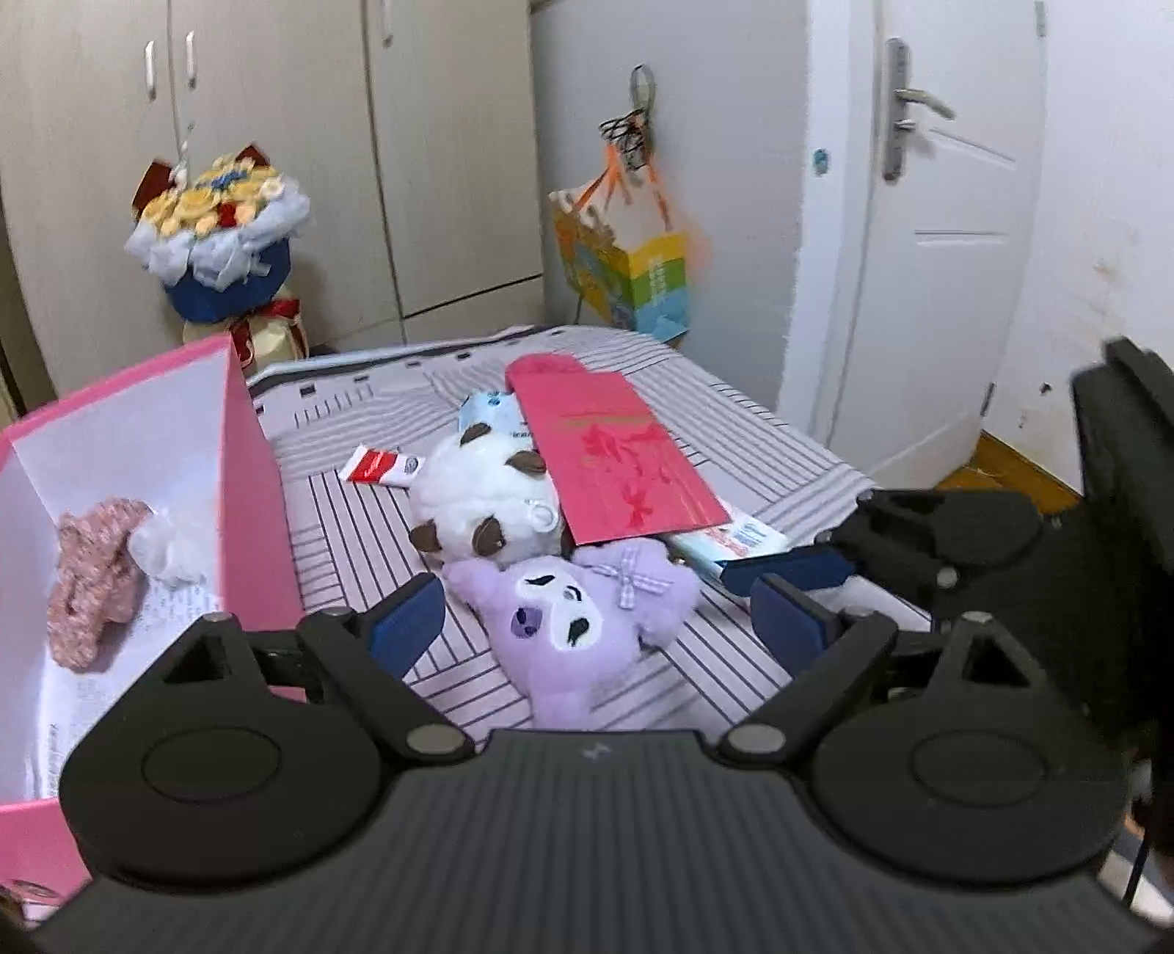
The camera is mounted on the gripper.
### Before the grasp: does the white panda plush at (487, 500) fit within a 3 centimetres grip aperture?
no

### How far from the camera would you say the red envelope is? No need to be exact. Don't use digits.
thirty-three centimetres

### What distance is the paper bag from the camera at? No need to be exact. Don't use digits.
seventy-five centimetres

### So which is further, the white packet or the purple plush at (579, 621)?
the white packet

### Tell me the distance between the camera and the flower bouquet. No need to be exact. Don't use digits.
fifty-three centimetres

